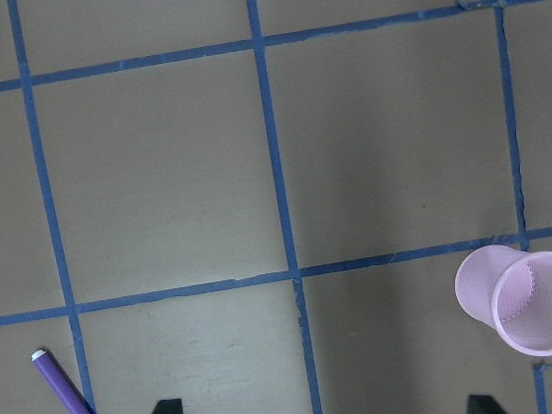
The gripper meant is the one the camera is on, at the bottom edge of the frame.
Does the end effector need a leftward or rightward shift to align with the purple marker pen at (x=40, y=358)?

left

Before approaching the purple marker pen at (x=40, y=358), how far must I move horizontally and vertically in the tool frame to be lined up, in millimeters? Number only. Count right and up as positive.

-273, -102

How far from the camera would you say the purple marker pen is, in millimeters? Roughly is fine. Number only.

486

